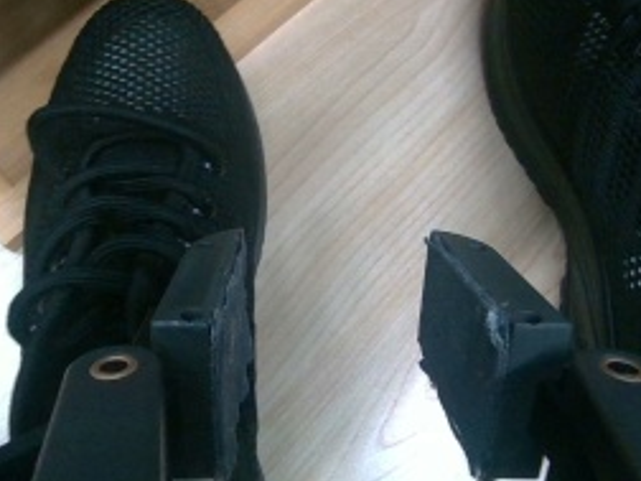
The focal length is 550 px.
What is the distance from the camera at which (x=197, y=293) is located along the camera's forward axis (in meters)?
0.082

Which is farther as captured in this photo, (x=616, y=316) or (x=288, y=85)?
(x=288, y=85)

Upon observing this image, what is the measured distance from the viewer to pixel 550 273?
25.7 cm

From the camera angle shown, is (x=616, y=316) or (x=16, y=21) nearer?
(x=616, y=316)

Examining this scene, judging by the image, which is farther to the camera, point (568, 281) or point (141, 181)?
point (568, 281)

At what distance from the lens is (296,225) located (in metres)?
0.258

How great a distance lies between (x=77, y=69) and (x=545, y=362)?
197mm

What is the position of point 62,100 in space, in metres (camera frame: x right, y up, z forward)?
(-0.097, 0.053, 0.203)

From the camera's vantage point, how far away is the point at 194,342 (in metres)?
0.075

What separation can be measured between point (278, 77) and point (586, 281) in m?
0.169

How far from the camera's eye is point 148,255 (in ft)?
0.476

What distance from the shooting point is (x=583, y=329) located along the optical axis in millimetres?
227

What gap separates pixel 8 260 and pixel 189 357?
0.704 ft

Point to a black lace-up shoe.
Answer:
[138, 171]

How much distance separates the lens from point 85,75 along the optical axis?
0.672ft

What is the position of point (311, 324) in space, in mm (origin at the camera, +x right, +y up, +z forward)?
(-4, -37, 245)

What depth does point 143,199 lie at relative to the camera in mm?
173

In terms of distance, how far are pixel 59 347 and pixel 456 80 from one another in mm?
234
